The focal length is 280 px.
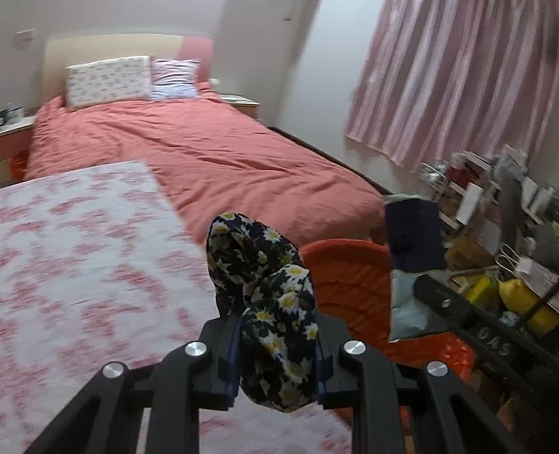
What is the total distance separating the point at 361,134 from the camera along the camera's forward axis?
2415mm

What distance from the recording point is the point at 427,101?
183.5 centimetres

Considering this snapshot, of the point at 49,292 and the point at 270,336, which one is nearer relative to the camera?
the point at 270,336

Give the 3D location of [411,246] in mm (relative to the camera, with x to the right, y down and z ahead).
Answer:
(96, 14, 184)

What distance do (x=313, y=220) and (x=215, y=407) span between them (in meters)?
0.854

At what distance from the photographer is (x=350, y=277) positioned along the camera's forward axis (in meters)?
0.410

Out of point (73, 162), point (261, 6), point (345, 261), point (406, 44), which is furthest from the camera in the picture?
point (261, 6)

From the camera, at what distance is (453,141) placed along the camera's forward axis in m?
1.799

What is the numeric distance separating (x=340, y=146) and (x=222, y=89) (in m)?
1.315

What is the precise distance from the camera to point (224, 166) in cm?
108.1

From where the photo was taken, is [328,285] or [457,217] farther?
[457,217]

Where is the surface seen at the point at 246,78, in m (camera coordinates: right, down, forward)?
(-0.333, -1.539, 2.535)

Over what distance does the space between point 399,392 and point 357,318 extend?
1.367 ft

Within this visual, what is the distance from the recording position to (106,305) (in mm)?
202

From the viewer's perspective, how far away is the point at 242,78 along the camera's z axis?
2.506 meters

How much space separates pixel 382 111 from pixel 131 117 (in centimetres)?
201.9

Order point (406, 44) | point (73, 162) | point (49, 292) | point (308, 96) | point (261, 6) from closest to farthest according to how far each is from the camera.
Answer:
point (49, 292) → point (73, 162) → point (406, 44) → point (261, 6) → point (308, 96)

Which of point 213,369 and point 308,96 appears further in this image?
point 308,96

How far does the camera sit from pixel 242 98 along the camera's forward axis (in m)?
2.468

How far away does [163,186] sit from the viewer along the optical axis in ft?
2.788

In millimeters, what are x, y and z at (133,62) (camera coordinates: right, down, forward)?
(-1082, -1234, 1561)

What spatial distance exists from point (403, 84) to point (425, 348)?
7.881ft

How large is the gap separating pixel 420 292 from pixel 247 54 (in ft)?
9.363
